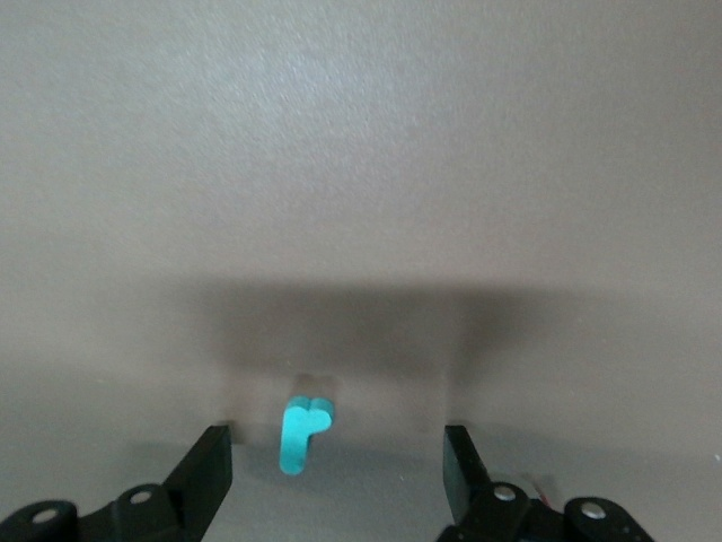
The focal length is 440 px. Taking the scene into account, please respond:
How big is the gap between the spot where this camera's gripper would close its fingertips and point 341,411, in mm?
20

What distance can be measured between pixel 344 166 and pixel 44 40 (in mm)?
96

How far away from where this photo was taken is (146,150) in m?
0.136

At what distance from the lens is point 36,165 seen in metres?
0.135

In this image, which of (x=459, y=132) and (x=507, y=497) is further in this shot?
(x=459, y=132)

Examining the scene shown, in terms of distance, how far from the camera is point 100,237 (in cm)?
14.0

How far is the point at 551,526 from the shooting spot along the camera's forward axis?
103mm

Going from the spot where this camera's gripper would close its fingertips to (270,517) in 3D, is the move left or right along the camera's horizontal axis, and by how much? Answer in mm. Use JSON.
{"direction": "left", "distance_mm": 24}

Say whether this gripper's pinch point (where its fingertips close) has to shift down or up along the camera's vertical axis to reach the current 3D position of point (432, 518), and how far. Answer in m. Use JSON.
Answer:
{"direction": "down", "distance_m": 0.027}

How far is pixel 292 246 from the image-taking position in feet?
0.465

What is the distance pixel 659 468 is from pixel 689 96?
5.08 inches

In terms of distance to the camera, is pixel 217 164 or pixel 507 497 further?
pixel 217 164

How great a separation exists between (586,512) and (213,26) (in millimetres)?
163

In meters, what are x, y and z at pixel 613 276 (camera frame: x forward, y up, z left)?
(0.146, 0.000, -0.084)

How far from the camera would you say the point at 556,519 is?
10.5 cm

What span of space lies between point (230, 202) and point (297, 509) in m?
0.111

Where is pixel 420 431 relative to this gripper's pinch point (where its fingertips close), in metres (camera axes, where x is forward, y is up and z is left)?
(-0.010, 0.007, -0.030)

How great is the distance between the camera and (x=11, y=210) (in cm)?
13.7

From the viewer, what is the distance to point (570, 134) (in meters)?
0.138

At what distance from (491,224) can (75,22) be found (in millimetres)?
141

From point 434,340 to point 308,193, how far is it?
0.211 ft

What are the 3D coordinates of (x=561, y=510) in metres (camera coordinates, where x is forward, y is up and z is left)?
(0.161, -0.087, -0.073)

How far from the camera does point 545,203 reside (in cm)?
14.1

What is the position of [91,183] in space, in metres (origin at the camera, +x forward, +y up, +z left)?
(0.137, 0.029, 0.086)
